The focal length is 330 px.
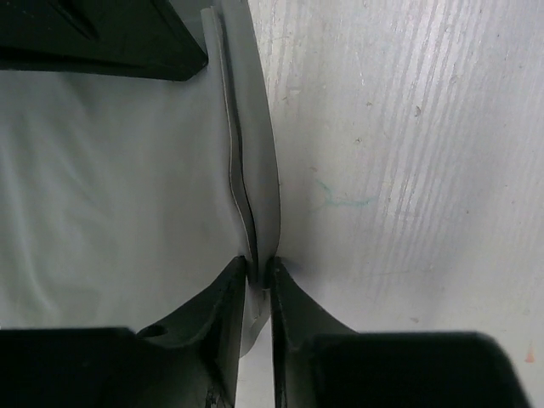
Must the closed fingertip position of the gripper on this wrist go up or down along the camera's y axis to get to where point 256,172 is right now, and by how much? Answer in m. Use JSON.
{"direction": "up", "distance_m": 0.039}

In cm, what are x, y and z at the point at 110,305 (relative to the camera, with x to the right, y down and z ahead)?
(-9.0, 5.3, 17.6)

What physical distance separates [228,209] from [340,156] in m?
0.05

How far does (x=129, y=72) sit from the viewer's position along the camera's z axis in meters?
0.11

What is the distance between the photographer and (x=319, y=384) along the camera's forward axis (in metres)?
0.03

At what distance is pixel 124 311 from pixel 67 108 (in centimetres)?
10.4

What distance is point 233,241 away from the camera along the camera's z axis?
0.15 meters

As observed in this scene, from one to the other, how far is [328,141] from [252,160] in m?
0.03

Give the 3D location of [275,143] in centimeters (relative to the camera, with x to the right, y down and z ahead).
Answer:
(-0.1, -2.5, 13.3)

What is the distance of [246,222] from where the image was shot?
14.4 centimetres

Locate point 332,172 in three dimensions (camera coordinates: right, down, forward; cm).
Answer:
(2.2, -1.4, 13.3)

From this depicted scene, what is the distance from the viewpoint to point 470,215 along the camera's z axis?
13.0cm

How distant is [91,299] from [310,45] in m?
0.17

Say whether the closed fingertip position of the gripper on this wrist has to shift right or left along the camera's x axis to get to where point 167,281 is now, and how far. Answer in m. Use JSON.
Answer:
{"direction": "left", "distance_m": 0.047}

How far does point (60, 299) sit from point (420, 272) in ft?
0.61

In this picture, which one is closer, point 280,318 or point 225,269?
point 280,318

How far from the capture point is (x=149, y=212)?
15.3 cm

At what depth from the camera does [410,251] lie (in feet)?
0.45

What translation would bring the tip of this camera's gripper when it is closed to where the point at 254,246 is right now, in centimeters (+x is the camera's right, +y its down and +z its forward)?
(-0.2, -0.6, 0.0)

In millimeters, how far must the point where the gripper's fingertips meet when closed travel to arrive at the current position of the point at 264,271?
6

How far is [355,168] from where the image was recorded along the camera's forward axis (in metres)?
0.13

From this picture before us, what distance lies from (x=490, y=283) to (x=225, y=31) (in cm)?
14.6

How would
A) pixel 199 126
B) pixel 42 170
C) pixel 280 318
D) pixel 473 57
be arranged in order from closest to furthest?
pixel 280 318, pixel 473 57, pixel 199 126, pixel 42 170

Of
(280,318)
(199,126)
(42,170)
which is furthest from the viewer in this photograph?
(42,170)

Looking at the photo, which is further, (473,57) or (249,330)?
(249,330)

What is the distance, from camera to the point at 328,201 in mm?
137

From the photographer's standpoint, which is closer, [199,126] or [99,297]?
[199,126]
